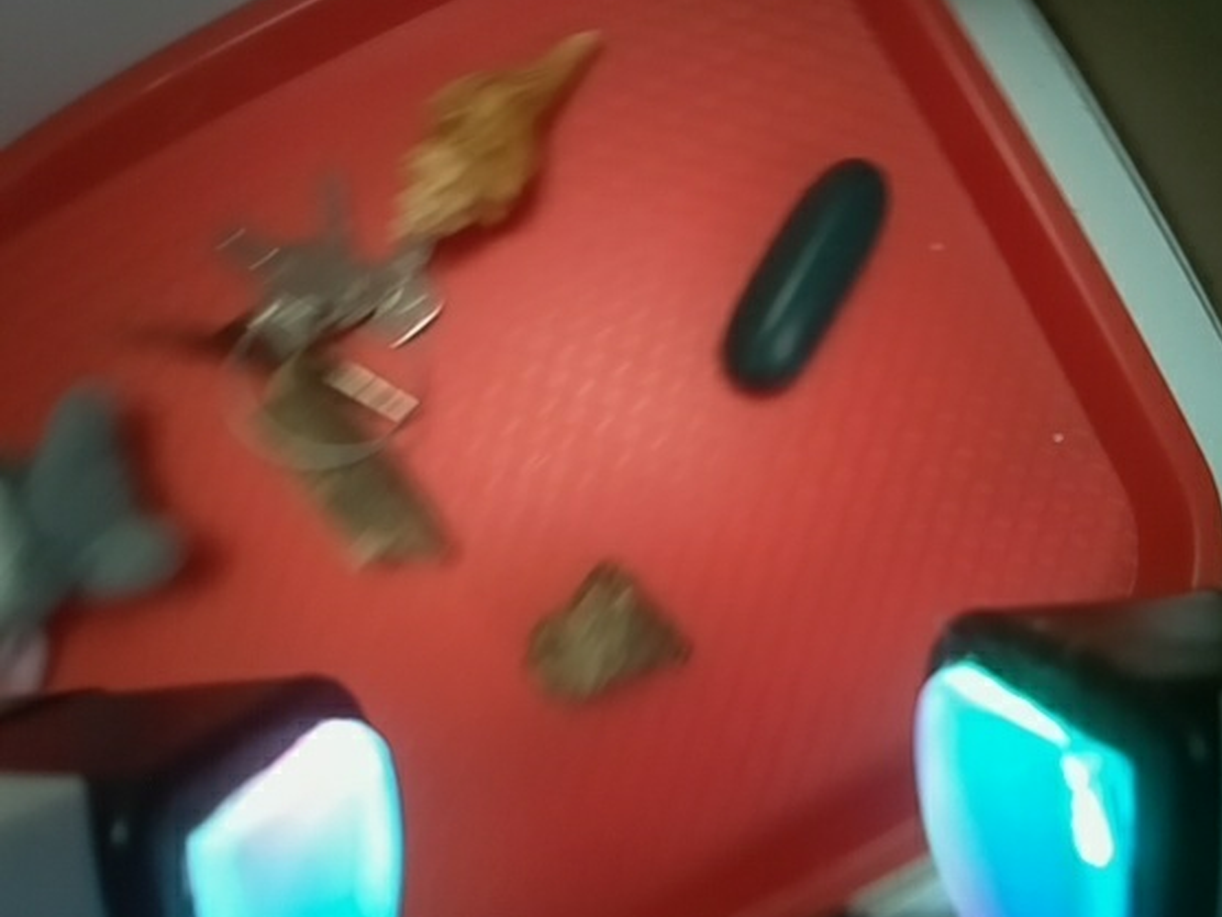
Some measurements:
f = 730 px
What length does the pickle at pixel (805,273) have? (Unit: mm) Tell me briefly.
In real life, the pickle at pixel (805,273) is about 79 millimetres long.
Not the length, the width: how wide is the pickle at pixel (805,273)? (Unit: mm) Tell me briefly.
The span of the pickle at pixel (805,273) from edge to edge is 28 millimetres.
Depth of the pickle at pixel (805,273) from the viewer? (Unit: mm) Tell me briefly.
The distance between the lens and the pickle at pixel (805,273) is 214 millimetres.
